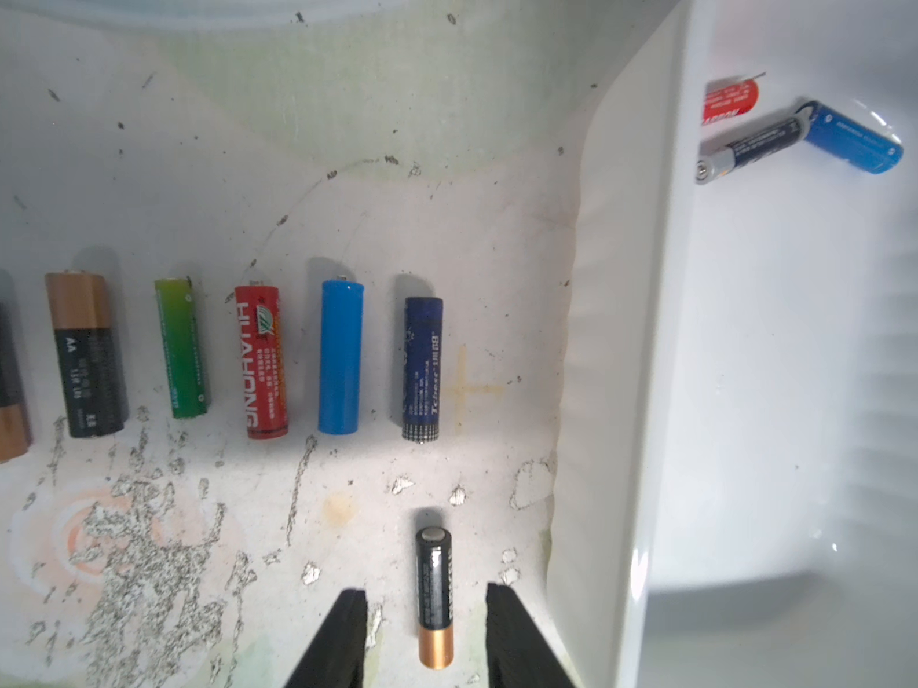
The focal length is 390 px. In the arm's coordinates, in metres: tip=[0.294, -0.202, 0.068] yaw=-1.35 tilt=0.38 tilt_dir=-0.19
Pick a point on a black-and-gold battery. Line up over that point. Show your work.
Black-and-gold battery: at (434, 560)
Where the gripper would land: (404, 489)
Gap right in the picture ~ 0.010 m
Gap up in the picture ~ -0.021 m
Picture right, in the arm's axes = (cos(yaw), sin(yaw)) = (cos(-1.35), sin(-1.35)) = (0.219, -0.976)
Picture up, in the arm's axes = (-sin(yaw), cos(yaw)) = (0.976, 0.219)
Move = gap right * picture right + gap up * picture up = 0.010 * (0.219, -0.976) + (-0.021) * (0.976, 0.219) = (-0.018, -0.014) m
Goal = tip + move = (0.294, -0.202) + (-0.018, -0.014) = (0.276, -0.216) m
Distance to move = sqrt((-0.018)**2 + (-0.014)**2) = 0.023 m
Lined up before moving (within 0.02 m)? 0.023 >= 0.02, so no
